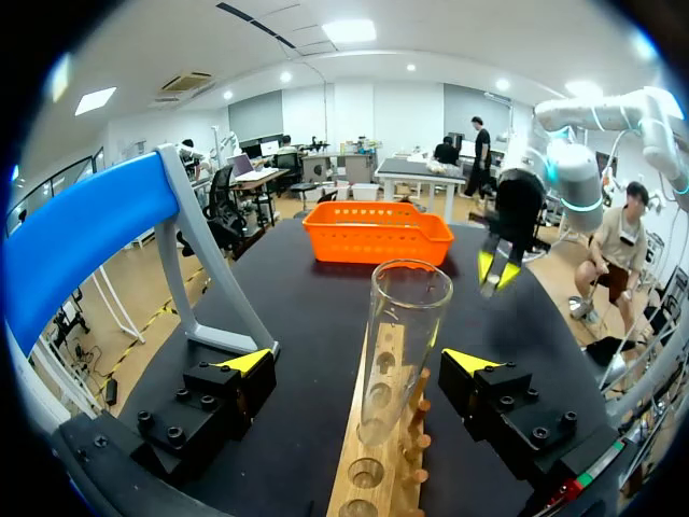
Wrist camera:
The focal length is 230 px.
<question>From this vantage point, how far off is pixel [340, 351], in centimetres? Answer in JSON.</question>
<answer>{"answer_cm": 28.1}</answer>
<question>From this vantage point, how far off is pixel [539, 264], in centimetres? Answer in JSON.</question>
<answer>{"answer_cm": 187.9}</answer>
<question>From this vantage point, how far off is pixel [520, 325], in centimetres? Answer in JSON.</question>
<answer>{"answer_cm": 29.4}</answer>
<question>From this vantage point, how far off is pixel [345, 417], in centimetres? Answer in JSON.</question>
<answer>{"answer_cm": 20.4}</answer>
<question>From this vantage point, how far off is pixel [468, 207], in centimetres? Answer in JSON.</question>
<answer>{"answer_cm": 348.0}</answer>
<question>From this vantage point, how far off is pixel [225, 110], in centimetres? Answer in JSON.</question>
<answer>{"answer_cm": 430.5}</answer>
